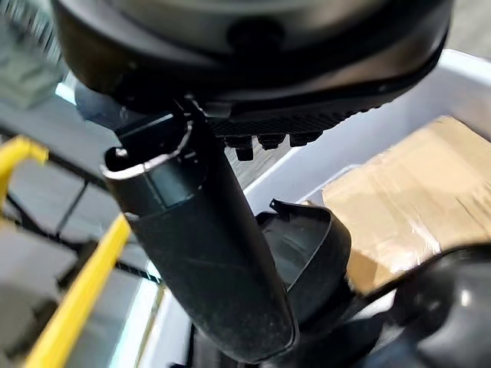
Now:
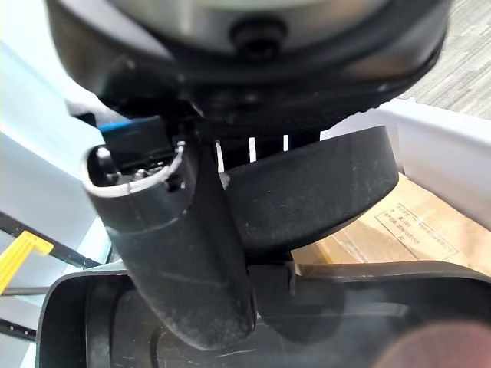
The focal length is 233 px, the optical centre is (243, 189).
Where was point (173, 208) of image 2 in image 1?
moved
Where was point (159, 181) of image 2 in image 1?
moved
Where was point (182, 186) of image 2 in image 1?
moved
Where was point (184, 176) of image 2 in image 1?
moved
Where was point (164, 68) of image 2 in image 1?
on the gripper
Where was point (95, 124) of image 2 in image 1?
on the gripper
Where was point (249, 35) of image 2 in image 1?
on the gripper
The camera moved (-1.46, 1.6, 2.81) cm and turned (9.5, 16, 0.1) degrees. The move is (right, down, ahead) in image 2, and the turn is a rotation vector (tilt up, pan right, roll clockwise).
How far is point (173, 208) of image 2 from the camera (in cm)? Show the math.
Match in image 1: it moved, so can't triangulate
Depth by eye: about 5.5 cm
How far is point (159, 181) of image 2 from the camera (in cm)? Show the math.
Match in image 1: it moved, so can't triangulate
Depth by eye: about 5.3 cm
